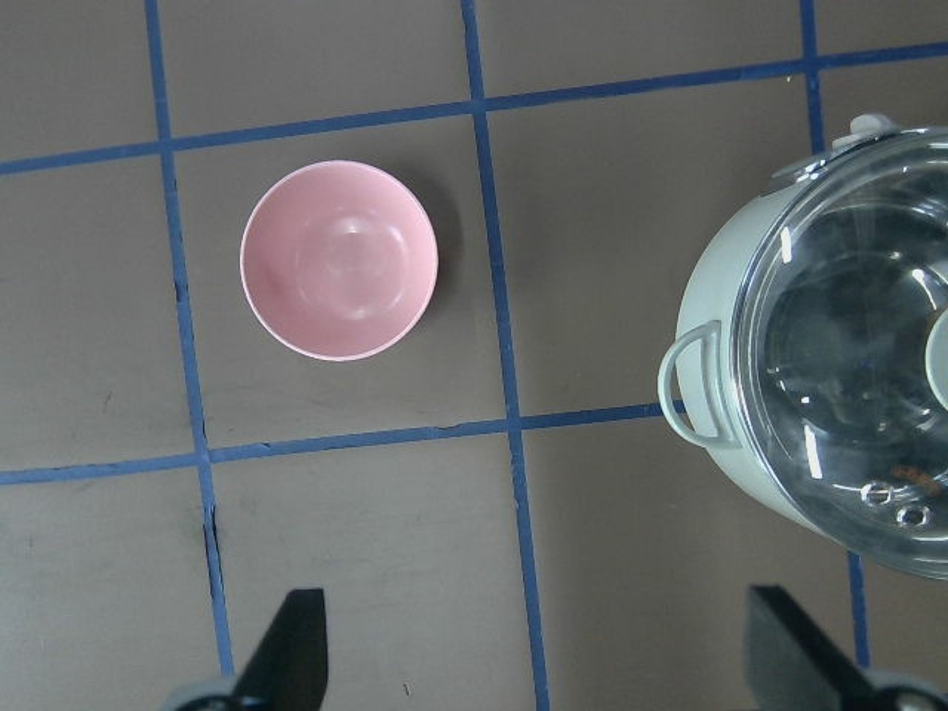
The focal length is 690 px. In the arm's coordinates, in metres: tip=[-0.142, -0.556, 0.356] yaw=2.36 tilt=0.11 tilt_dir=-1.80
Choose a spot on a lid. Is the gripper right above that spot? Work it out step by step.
Lid: pixel (840, 322)
Where the gripper would land: (521, 427)
Error right in the picture ≈ 0.210 m
Error up in the picture ≈ 0.073 m
Picture right, in the arm's axes = (cos(yaw), sin(yaw)) = (cos(2.36), sin(2.36)) = (-0.710, 0.704)
Picture up, in the arm's axes = (-sin(yaw), cos(yaw)) = (-0.704, -0.710)
Move = error right × picture right + error up × picture up = 0.210 × (-0.710, 0.704) + 0.073 × (-0.704, -0.710) = (-0.200, 0.096) m
Goal = tip + move = (-0.142, -0.556) + (-0.200, 0.096) = (-0.342, -0.460) m
Distance to move = √((-0.200)² + 0.096²) = 0.222 m
Lined up (within 0.02 m)? 0.222 ≥ 0.02, so no
